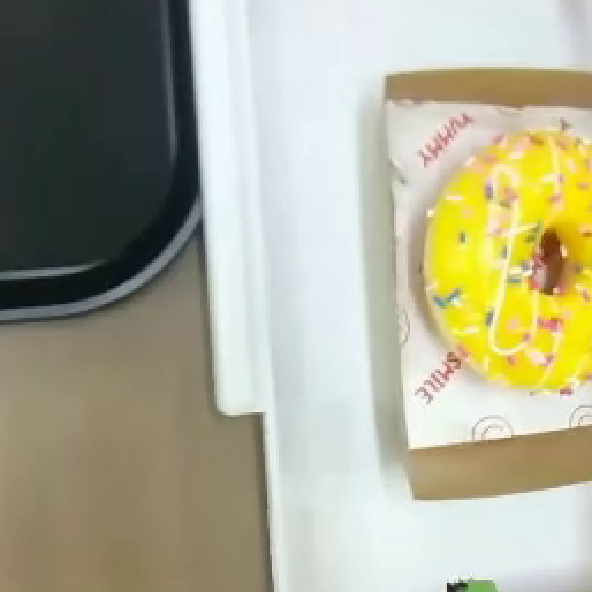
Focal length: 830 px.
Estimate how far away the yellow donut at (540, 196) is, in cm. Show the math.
Physical size: about 9.0 cm
Edge pixels: (540, 132), (540, 390)
Apparent size = 390 - 132 = 258 px
Distance from the camera = focal length * physical size / apparent size = 830 * 9.0 / 258 = 29.0 cm
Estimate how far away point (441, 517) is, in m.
0.308
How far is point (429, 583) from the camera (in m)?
0.310
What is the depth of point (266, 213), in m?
0.284
